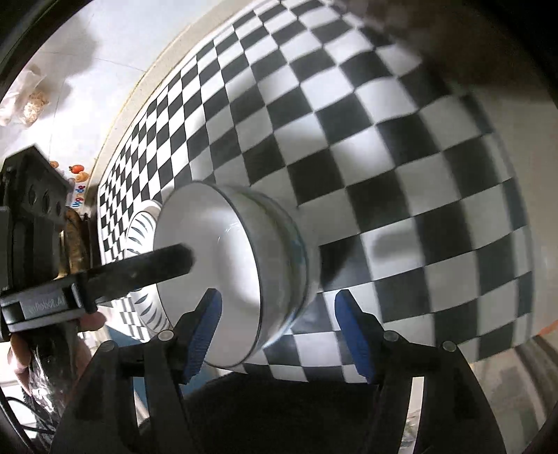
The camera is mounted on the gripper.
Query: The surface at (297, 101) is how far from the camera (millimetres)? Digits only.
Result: 189
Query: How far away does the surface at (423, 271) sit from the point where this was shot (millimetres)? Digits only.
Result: 147
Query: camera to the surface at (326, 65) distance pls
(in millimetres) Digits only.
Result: 167
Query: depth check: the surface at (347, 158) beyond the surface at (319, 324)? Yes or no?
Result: no
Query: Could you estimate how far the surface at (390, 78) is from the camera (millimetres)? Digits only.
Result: 138
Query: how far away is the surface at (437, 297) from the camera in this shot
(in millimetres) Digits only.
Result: 140
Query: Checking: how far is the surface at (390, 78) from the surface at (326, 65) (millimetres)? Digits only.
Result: 69
